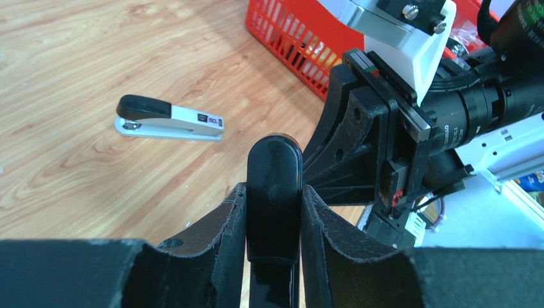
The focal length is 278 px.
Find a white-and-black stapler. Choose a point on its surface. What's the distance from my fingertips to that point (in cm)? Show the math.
Where the fingertips would meet: at (274, 188), depth: about 14.9 cm
White-and-black stapler: at (170, 123), depth: about 39.2 cm
Ahead = object depth - fingertip depth = 39.2 - 14.9 = 24.3 cm
Right of the fingertips: about -15.0 cm
Down from the fingertips: about -6.5 cm
Straight-line distance = sqrt(ahead^2 + right^2 + down^2) = sqrt(24.3^2 + (-15.0)^2 + (-6.5)^2) = 29.3 cm
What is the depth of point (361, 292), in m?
0.051
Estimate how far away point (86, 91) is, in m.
0.398
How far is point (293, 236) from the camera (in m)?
0.134
